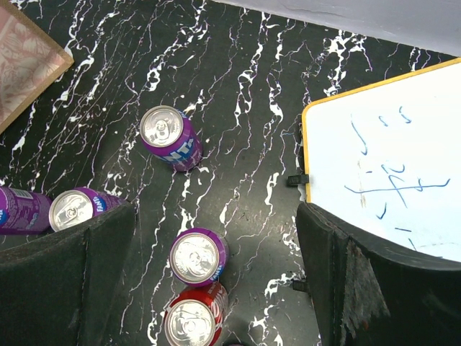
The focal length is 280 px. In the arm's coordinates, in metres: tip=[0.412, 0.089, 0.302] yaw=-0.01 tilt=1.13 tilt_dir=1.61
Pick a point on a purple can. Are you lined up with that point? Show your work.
Purple can: pixel (168, 135)
Going straight down, the gripper lands at: (239, 234)
Gap right in the image ≈ -0.078 m
Gap up in the image ≈ 0.111 m
Image right, in the arm's axes = (cos(yaw), sin(yaw)) = (cos(-0.01), sin(-0.01)) = (1.000, -0.010)
Image up, in the arm's axes = (-sin(yaw), cos(yaw)) = (0.010, 1.000)
Move = gap right * image right + gap up * image up = -0.078 * (1.000, -0.010) + 0.111 * (0.010, 1.000) = (-0.077, 0.112) m
Target = tip + move = (0.412, 0.089) + (-0.077, 0.112) = (0.335, 0.201) m
Distance to move = sqrt((-0.077)^2 + 0.112^2) = 0.136 m
Lined up (within 0.02 m)? 0.136 >= 0.02, so no
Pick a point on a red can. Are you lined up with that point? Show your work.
Red can: pixel (194, 316)
Going straight down, the gripper lands at: (239, 234)
Gap right in the image ≈ -0.042 m
Gap up in the image ≈ -0.091 m
Image right, in the arm's axes = (cos(yaw), sin(yaw)) = (cos(-0.01), sin(-0.01)) = (1.000, -0.010)
Image up, in the arm's axes = (-sin(yaw), cos(yaw)) = (0.010, 1.000)
Move = gap right * image right + gap up * image up = -0.042 * (1.000, -0.010) + (-0.091) * (0.010, 1.000) = (-0.043, -0.091) m
Target = tip + move = (0.412, 0.089) + (-0.043, -0.091) = (0.369, -0.002) m
Distance to move = sqrt((-0.043)^2 + (-0.091)^2) = 0.101 m
Lined up (within 0.02 m)? 0.101 >= 0.02, so no
